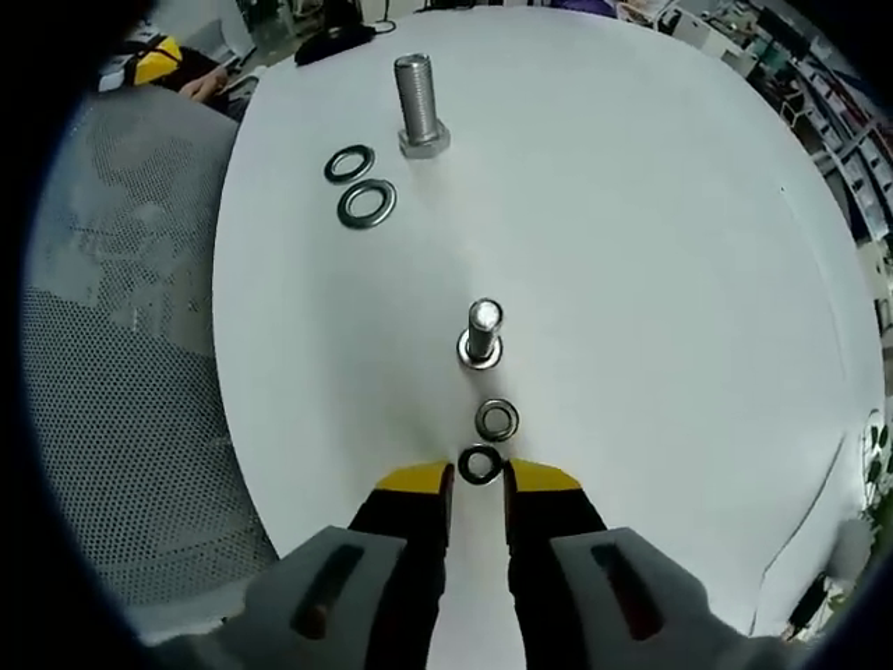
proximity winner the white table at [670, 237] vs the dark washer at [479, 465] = The dark washer
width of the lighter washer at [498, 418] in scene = 20 millimetres
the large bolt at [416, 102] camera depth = 124 millimetres
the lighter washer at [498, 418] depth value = 131 millimetres
